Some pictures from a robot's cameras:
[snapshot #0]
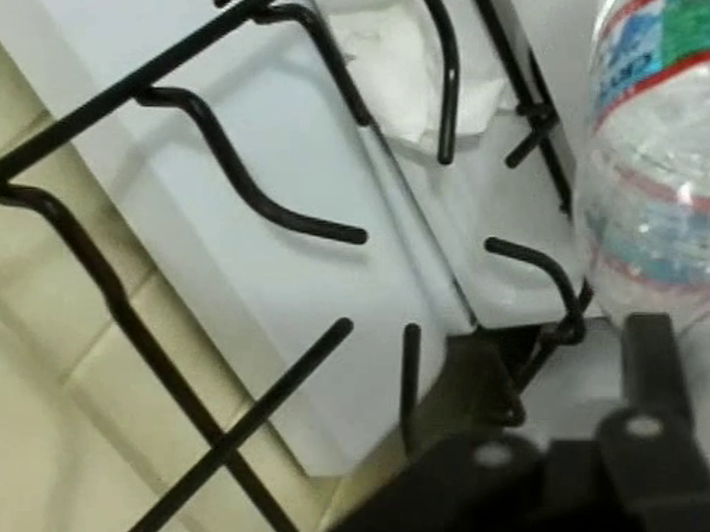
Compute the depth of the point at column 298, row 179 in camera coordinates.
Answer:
About 49.9 centimetres
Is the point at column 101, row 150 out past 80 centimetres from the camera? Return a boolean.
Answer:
False
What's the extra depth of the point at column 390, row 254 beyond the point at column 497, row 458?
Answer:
About 42.9 centimetres
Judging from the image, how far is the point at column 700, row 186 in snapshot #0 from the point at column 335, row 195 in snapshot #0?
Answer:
About 35.1 centimetres
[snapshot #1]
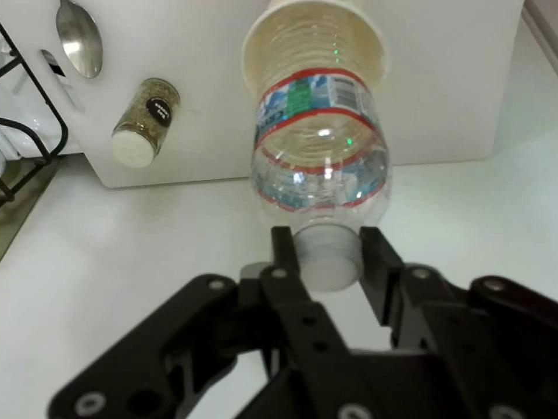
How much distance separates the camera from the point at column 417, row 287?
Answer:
About 12.3 centimetres
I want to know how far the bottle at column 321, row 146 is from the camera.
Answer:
About 18.3 centimetres
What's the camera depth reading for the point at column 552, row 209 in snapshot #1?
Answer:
About 38.4 centimetres
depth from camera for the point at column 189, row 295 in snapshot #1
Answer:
About 11.3 centimetres
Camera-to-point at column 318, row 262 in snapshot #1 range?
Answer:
About 16.0 centimetres
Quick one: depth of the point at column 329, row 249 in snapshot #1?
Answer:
About 15.9 centimetres
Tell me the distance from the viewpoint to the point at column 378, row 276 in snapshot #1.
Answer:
About 14.6 centimetres
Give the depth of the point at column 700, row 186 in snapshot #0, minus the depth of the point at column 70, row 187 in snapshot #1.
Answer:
-38.0 centimetres
